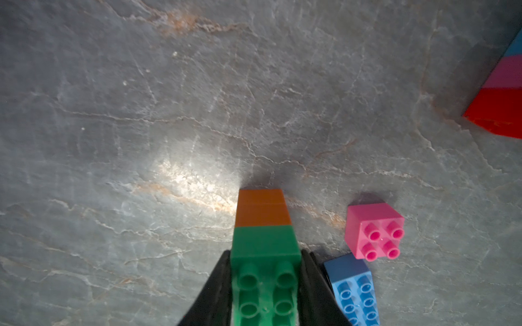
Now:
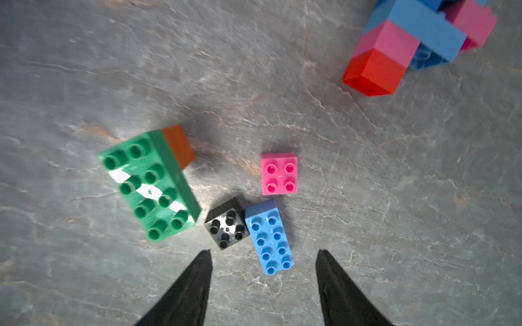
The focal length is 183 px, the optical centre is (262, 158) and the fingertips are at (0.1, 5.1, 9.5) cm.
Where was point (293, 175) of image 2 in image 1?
[399, 240]
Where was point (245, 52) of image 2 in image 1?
[345, 86]
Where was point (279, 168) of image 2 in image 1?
[382, 232]
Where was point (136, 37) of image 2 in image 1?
[205, 74]
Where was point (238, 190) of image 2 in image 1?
[316, 244]
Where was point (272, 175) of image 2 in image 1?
[374, 240]
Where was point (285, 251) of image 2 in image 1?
[374, 316]
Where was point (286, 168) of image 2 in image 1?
[394, 233]
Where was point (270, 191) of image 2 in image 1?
[369, 257]
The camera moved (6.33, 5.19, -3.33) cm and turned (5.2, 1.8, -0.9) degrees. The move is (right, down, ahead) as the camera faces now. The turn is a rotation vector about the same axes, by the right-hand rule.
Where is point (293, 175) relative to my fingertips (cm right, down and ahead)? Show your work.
In image 1: (399, 240)
Lens distortion: small
With the camera's turn undone = (399, 240) rotated by (-5.2, -1.8, 0.9) degrees = (395, 261)
Shift in x = 395 - 293 = 102 px
Pixels from centre = 395 - 262 = 133 px
Depth = (focal length * move right - pixels from centre * move ahead) / shift = (183 * 6.33 - 133 * (-3.33)) / 102 = (1158.39 - (-442.89)) / 102 = 1601.28 / 102 = 15.7 cm
Right of the camera = (x - centre x) * depth / focal length = (293 - 262) * 15.7 / 183 = 2.7 cm
Down from the camera = (y - centre y) * depth / focal length = (175 - 158) * 15.7 / 183 = 1.5 cm
From the fingertips = (right, down, depth) - fingertips = (2.7, 1.5, 15.7) - (0.1, 5.1, 9.5) = (2.6, -3.6, 6.2) cm
Would the fingertips close on that exact spot? no
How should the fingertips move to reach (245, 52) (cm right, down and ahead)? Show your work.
In image 1: (345, 86)
Lens distortion: small
With the camera's turn undone = (345, 86) rotated by (-5.2, -1.8, 0.9) degrees = (337, 107)
Shift in x = 337 - 245 = 92 px
Pixels from centre = 337 - 262 = 75 px
Depth = (focal length * move right - pixels from centre * move ahead) / shift = (183 * 6.33 - 75 * (-3.33)) / 92 = (1158.39 - (-249.75)) / 92 = 1408.14 / 92 = 15.3 cm
Right of the camera ~ -1.4 cm
Down from the camera ~ -8.3 cm
From the fingertips = (right, down, depth) - fingertips = (-1.4, -8.3, 15.3) - (0.1, 5.1, 9.5) = (-1.5, -13.4, 5.8) cm
Would the fingertips close on that exact spot? no
